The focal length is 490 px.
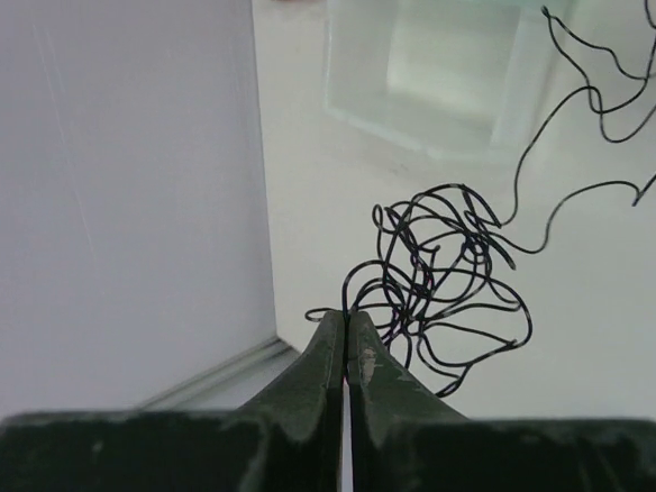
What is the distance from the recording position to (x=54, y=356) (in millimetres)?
599

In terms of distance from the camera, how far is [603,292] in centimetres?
37.6

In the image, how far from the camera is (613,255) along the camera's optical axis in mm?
362

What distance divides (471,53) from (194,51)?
357mm

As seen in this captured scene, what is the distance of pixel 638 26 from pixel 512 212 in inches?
6.51

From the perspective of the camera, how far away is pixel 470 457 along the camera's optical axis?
0.031 meters

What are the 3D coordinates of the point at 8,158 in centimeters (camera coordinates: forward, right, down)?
(51.4, -32.7, -8.9)

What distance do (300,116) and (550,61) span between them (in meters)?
0.317

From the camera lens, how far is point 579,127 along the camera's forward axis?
1.166ft

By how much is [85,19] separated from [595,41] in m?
0.491

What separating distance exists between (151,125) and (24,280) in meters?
0.226

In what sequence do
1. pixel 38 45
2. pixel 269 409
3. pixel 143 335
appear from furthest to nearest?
pixel 143 335 → pixel 38 45 → pixel 269 409

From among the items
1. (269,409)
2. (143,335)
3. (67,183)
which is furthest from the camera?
(143,335)

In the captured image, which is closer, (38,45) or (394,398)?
(394,398)

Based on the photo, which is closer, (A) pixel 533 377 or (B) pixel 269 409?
(B) pixel 269 409

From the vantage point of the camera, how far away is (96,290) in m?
0.609

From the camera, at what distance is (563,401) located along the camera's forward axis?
0.433 meters

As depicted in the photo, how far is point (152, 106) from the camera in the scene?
23.37 inches

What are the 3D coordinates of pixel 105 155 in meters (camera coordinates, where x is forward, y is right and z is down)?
(0.573, -0.256, -0.104)

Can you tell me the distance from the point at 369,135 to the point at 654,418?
14.57 inches

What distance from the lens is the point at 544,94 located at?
36.8 centimetres

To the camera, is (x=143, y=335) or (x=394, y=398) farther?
(x=143, y=335)

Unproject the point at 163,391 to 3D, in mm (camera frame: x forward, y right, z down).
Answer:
(714, -238, 212)
